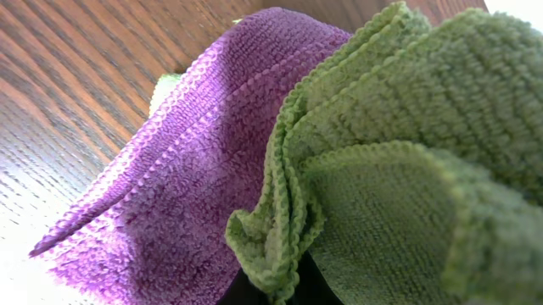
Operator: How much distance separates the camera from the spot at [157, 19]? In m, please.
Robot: 0.157 m
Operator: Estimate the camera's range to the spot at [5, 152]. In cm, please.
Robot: 13.4 cm
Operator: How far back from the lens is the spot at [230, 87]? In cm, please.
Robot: 14.2 cm
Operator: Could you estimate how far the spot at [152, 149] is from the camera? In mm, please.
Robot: 139 mm
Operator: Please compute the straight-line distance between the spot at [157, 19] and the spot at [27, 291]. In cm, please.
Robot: 16.1 cm
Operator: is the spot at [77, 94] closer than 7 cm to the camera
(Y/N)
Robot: N
